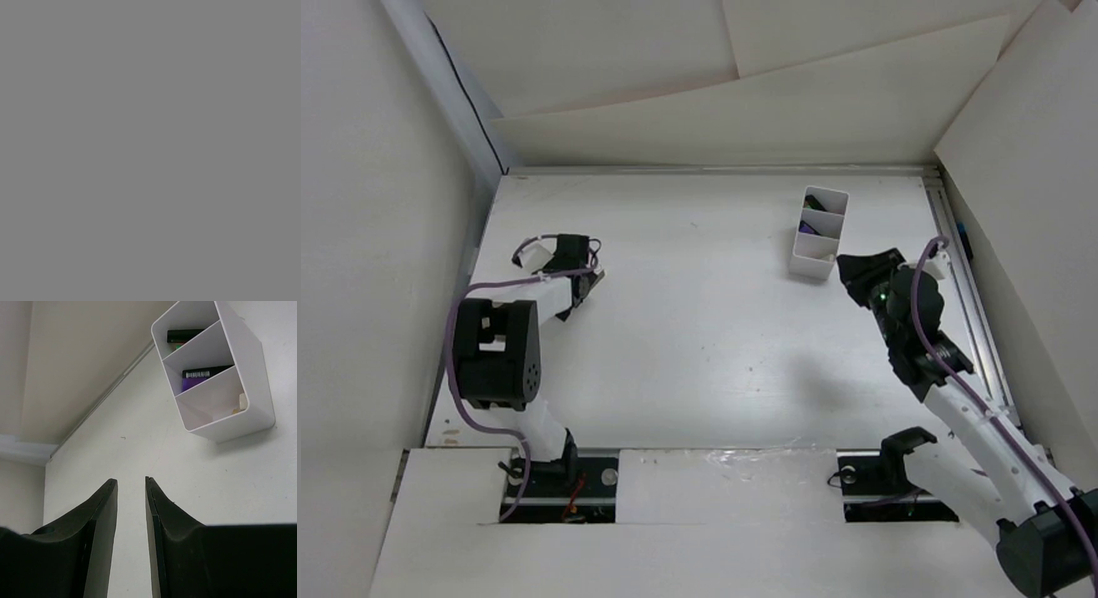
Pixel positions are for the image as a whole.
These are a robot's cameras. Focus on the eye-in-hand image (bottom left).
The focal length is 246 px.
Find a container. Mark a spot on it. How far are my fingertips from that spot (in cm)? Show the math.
Where the fingertips would meet: at (130, 482), depth ≈ 14.9 cm
Container: at (250, 393), depth ≈ 27.2 cm
Forward = object depth - fingertip depth = 27.2 - 14.9 = 12.3 cm
Right of the fingertips ≈ 12.9 cm
Down from the fingertips ≈ -8.3 cm
Straight-line distance = sqrt(forward^2 + right^2 + down^2) = sqrt(12.3^2 + 12.9^2 + (-8.3)^2) = 19.7 cm
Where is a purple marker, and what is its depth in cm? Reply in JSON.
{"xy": [197, 381], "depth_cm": 32.7}
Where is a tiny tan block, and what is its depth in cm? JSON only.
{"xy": [242, 403], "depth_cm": 27.8}
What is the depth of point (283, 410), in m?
0.309
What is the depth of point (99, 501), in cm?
10.4
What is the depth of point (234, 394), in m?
0.314
